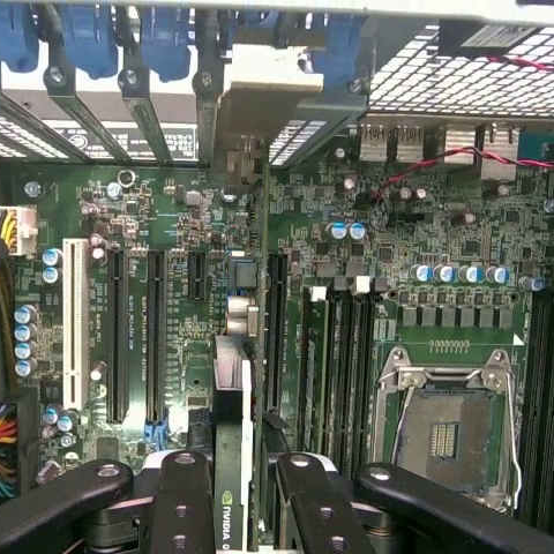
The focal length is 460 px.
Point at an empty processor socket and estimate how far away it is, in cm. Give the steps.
Position in the image: (444, 434)
Endpoints: (372, 426), (511, 429)
Size in the image = √((511 - 372)² + (429 - 426)²) = 139 px
Actual size ≈ 7.7 cm
Distance from the camera = focal length · actual size / size in the image = 460 · 7.7 / 139 = 25.5 cm
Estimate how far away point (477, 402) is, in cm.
24.5
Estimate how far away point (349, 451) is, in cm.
24.5
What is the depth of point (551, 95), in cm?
16.9
